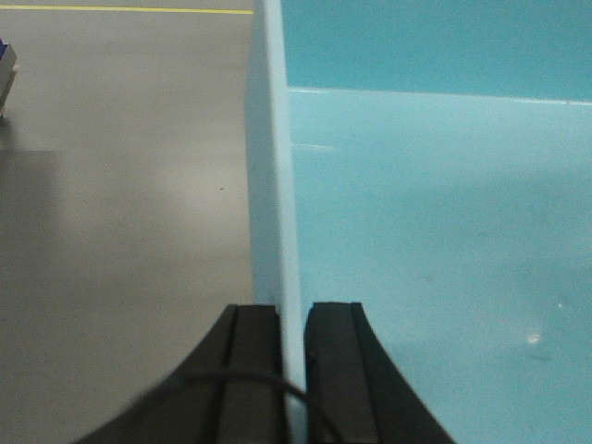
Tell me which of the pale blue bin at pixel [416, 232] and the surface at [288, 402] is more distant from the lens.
pale blue bin at pixel [416, 232]
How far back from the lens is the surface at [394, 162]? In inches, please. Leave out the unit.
8.6
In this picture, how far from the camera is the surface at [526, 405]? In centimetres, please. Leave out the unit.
19.7
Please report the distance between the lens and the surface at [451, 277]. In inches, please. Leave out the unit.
8.2
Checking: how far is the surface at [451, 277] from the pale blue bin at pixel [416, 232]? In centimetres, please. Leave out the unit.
2.5
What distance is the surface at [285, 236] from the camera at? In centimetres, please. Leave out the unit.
10.7
